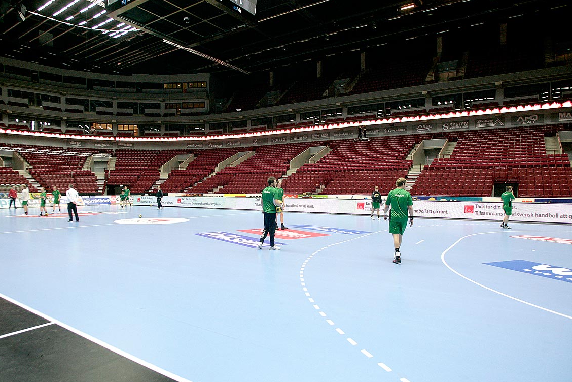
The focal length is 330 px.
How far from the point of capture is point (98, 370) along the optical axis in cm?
252

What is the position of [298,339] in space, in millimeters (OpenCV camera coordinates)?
(115, 1468, 3217)

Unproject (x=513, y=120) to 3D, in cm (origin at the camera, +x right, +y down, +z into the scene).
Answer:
(1726, -532, 2627)

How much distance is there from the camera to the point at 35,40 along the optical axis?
2884cm

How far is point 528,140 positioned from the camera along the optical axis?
2373 centimetres

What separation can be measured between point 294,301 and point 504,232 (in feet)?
35.4

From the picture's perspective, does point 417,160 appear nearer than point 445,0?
No

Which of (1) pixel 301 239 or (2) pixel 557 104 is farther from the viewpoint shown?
(2) pixel 557 104

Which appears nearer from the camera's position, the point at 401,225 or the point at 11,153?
the point at 401,225

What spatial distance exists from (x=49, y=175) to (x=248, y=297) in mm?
35403

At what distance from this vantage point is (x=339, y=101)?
102 ft

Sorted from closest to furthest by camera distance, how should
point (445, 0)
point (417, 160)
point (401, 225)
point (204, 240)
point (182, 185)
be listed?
point (401, 225) < point (204, 240) < point (445, 0) < point (417, 160) < point (182, 185)

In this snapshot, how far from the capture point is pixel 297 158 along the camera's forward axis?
31.8 metres

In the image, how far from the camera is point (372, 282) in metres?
5.34

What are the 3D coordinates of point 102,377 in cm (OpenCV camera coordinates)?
(-142, 144, 242)

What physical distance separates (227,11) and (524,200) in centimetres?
1635

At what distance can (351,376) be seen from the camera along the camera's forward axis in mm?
2544

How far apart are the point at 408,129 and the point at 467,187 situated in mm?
11273

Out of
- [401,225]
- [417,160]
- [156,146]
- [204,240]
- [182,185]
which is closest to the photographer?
[401,225]

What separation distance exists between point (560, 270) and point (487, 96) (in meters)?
24.6

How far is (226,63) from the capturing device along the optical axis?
2992 centimetres

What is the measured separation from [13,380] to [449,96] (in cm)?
3125

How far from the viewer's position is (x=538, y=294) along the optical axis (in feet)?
15.9
